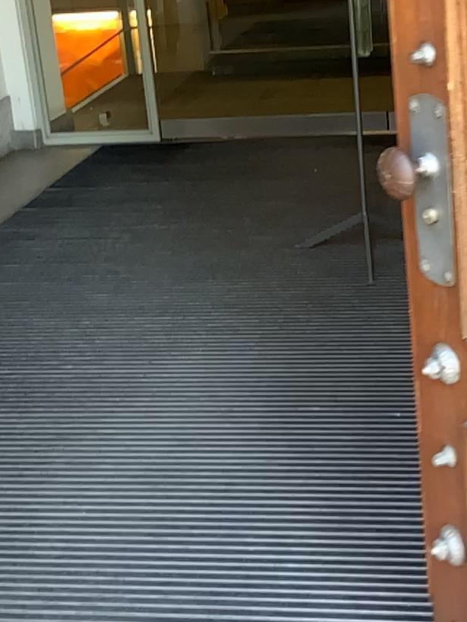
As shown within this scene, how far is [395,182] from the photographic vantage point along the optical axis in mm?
1688

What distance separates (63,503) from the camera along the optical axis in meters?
3.03

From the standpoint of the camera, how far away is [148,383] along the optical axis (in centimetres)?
361

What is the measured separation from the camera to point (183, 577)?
2682mm

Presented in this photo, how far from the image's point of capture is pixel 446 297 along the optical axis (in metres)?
1.68

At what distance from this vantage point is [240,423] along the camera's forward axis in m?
3.34

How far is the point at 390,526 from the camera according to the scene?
2788 millimetres

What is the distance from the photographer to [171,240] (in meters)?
4.73

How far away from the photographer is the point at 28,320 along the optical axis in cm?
415
